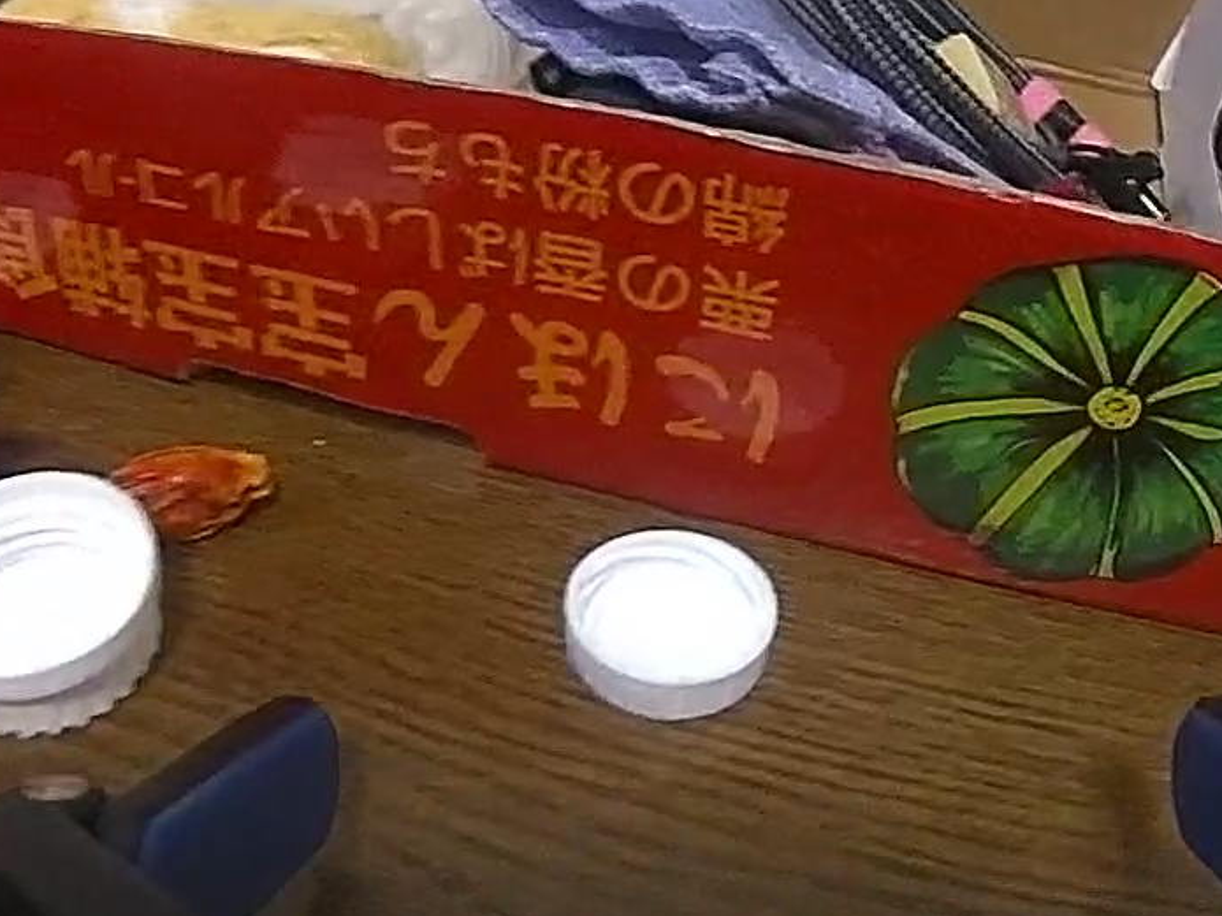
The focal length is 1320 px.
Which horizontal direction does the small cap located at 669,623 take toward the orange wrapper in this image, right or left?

Left.

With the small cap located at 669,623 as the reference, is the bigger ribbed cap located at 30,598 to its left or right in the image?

Left.

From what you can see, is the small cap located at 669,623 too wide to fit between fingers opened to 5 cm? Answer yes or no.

No.

